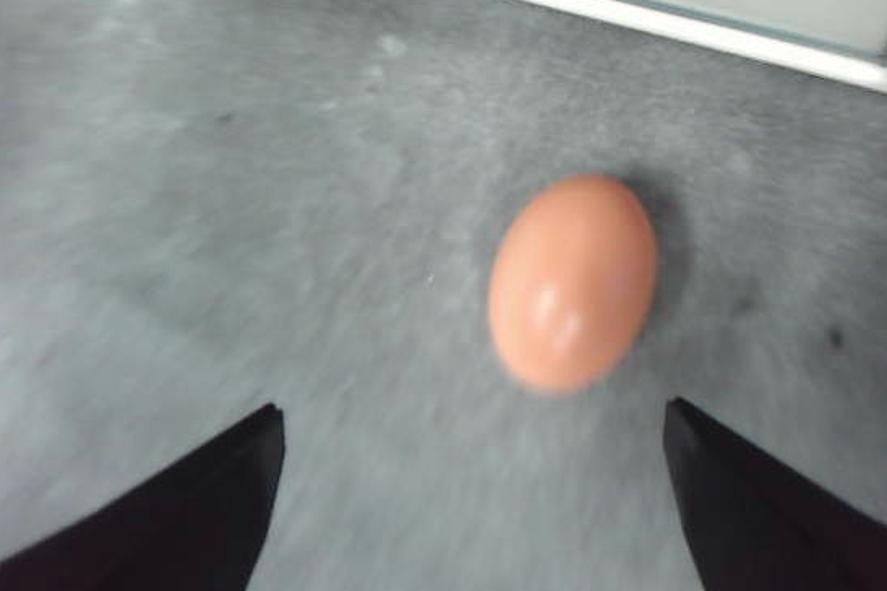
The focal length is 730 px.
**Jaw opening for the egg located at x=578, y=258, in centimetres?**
About 4.4 cm, judging by the image.

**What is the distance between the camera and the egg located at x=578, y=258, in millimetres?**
It's roughly 186 mm from the lens.

